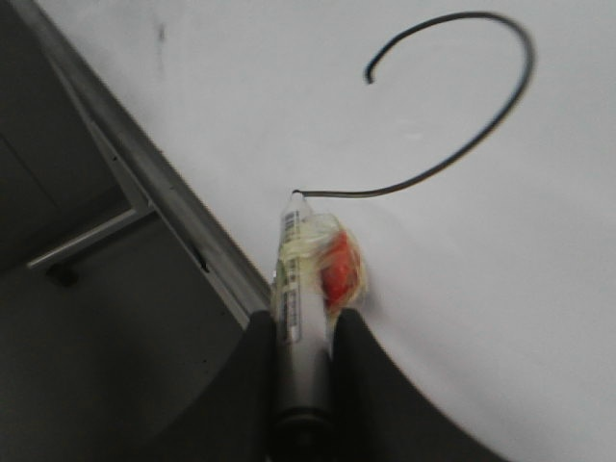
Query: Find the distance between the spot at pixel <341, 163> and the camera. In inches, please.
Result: 8.0
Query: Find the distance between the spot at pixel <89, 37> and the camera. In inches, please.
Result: 12.2
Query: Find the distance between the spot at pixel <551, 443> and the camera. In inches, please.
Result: 5.7
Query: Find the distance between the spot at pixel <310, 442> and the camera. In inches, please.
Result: 3.4
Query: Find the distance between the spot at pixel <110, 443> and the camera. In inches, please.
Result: 38.0
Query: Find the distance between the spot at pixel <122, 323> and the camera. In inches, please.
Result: 43.3
